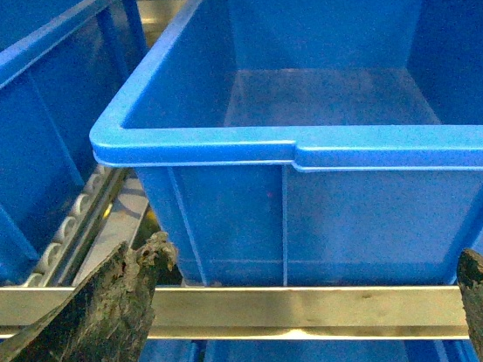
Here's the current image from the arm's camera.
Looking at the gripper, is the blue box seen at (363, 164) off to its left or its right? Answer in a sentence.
In the photo, the blue box seen at (363, 164) is found to the right of the gripper.
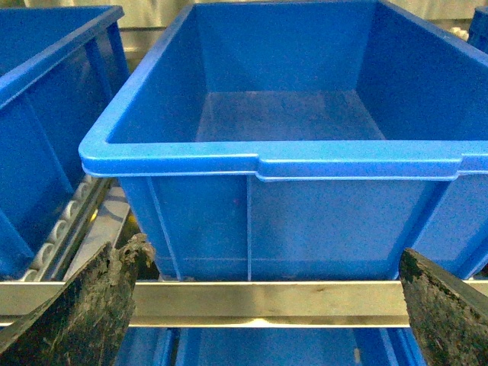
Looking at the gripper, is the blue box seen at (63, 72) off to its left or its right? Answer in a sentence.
In the photo, the blue box seen at (63, 72) is found to the left of the gripper.
